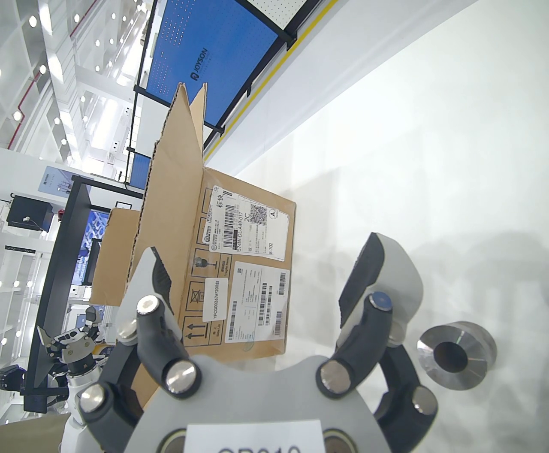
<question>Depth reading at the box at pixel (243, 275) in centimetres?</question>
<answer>26</answer>
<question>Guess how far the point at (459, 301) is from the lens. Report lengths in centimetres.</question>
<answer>16</answer>
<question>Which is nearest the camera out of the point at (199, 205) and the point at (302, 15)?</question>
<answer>point at (199, 205)</answer>
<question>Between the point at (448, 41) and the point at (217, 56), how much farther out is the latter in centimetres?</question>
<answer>183</answer>
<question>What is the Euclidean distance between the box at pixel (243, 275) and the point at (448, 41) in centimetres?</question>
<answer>35</answer>
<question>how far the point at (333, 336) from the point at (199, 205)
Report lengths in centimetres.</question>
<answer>22</answer>
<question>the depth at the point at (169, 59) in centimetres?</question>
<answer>206</answer>
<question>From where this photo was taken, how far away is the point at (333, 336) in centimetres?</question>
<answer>25</answer>
